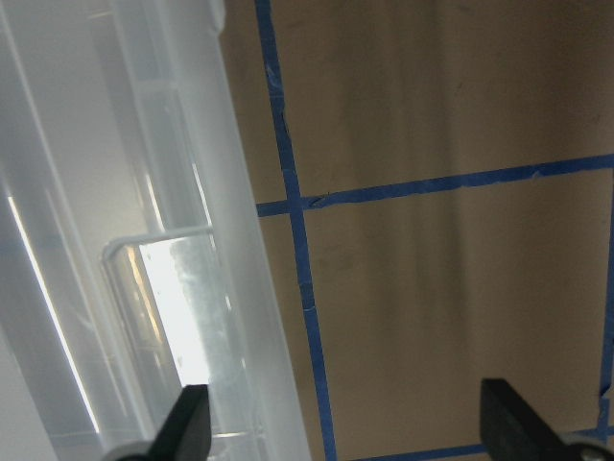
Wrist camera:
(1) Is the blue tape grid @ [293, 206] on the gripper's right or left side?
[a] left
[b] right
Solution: [a]
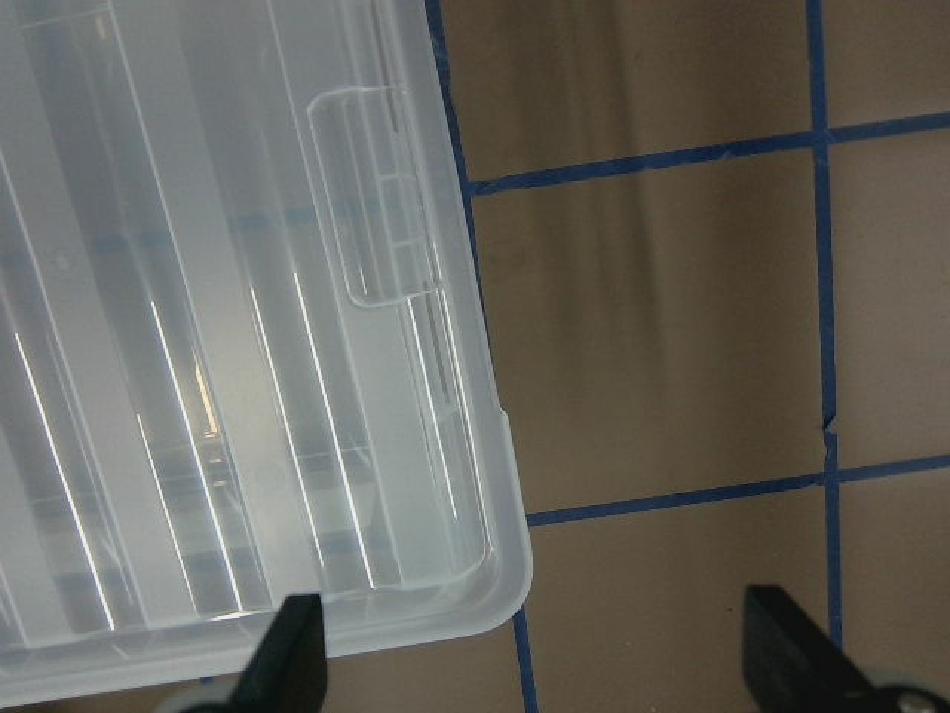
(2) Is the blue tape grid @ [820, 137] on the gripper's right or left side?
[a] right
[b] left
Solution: [a]
